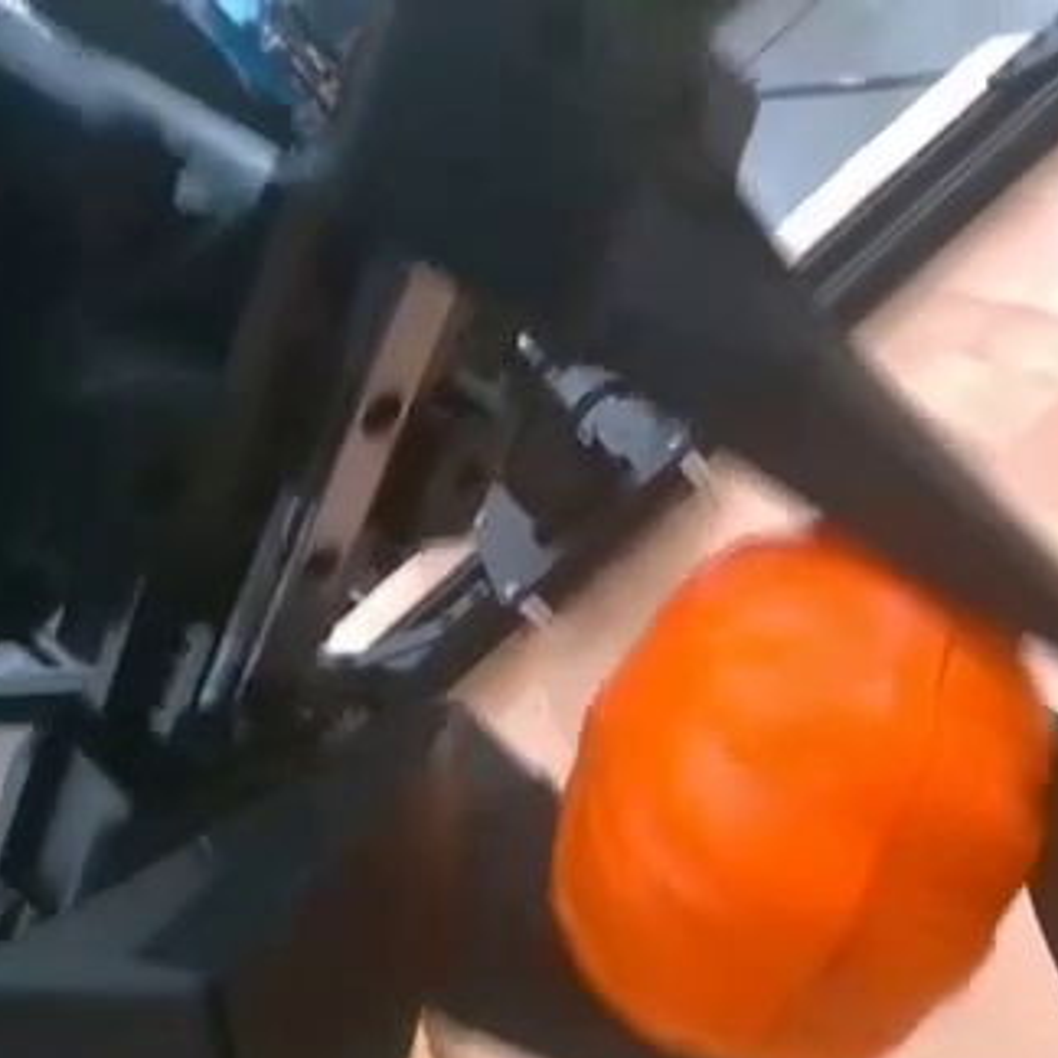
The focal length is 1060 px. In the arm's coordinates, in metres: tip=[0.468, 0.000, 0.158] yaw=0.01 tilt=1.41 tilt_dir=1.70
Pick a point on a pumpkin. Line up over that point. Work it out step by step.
Pumpkin: at (804, 801)
Where the gripper would land: (755, 757)
Error right in the picture: about 0.007 m
Error up in the picture: about -0.015 m
Picture right, in the arm's axes = (cos(yaw), sin(yaw)) = (cos(0.01), sin(0.01)) = (1.000, 0.010)
Picture up, in the arm's axes = (-sin(yaw), cos(yaw)) = (-0.010, 1.000)
Move = error right * picture right + error up * picture up = 0.007 * (1.000, 0.010) + (-0.015) * (-0.010, 1.000) = (0.007, -0.015) m
Goal = tip + move = (0.468, 0.000) + (0.007, -0.015) = (0.475, -0.015) m
Distance to move = sqrt(0.007^2 + (-0.015)^2) = 0.017 m
Lined up already (within 0.02 m)? 0.017 < 0.02, so yes
